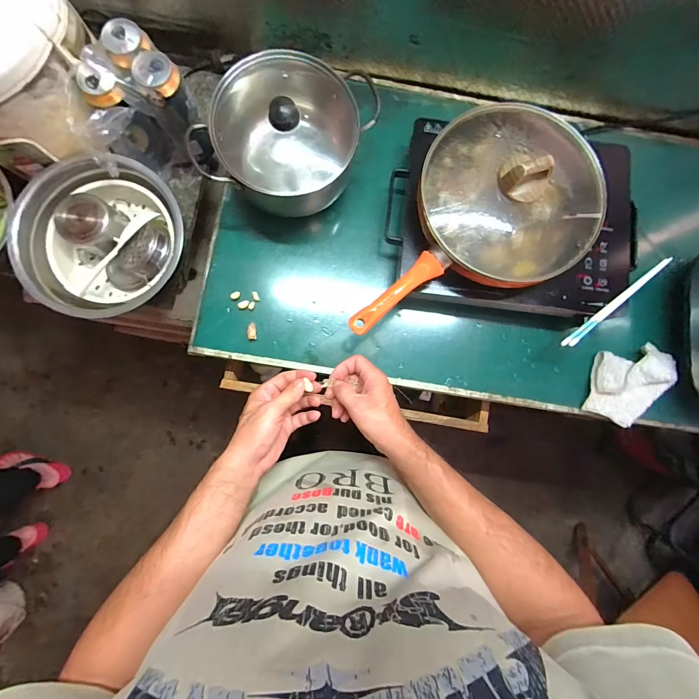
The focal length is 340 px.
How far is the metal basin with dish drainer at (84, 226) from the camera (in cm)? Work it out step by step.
Opposite edges: (6, 234), (184, 234)
True size ≈ 30.0 cm
Size in pixels = 184 − 6 = 178 px
Depth = focal length × true size / size in pixels = 340 × 30.0 / 178 = 57.3 cm
